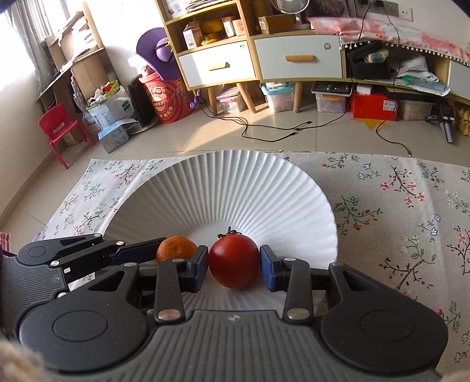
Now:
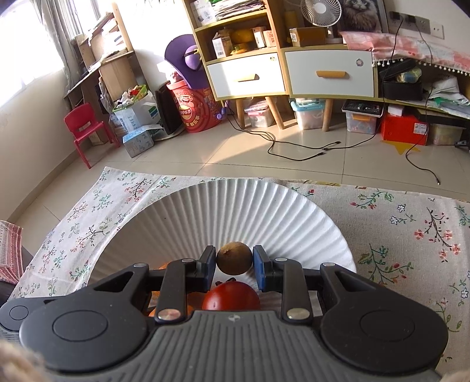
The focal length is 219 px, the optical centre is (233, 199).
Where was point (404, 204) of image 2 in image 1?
[369, 163]
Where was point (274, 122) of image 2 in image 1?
[246, 107]
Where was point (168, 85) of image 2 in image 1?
[140, 79]
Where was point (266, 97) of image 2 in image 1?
[237, 83]
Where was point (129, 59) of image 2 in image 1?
[100, 56]
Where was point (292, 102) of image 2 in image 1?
[262, 87]
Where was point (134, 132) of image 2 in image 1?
[108, 127]
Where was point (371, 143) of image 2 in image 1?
[341, 121]
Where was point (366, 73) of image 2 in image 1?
[334, 56]
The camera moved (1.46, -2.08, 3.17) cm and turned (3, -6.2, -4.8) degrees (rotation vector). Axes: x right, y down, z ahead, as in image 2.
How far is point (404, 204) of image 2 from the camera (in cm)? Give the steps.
Match in image 1: (369, 163)
Lens distortion: too large to triangulate
Depth: about 16.4 cm
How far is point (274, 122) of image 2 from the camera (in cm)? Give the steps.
Match in image 1: (246, 107)
Lens distortion: too large to triangulate
Depth: about 107.0 cm
